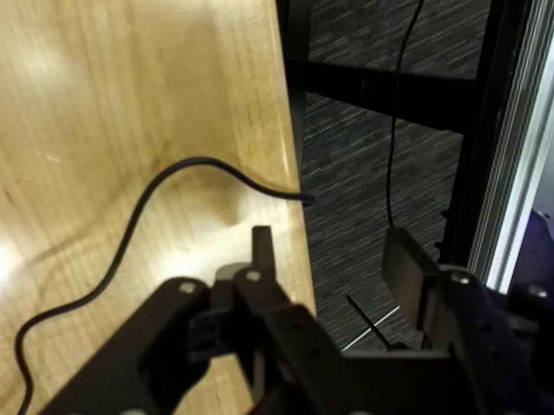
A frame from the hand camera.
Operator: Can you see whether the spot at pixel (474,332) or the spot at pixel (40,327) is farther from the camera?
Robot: The spot at pixel (40,327)
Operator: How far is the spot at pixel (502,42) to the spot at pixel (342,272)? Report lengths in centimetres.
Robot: 122.4 centimetres
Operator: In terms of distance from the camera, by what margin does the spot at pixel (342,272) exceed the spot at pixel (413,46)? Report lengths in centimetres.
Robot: 26.5 centimetres
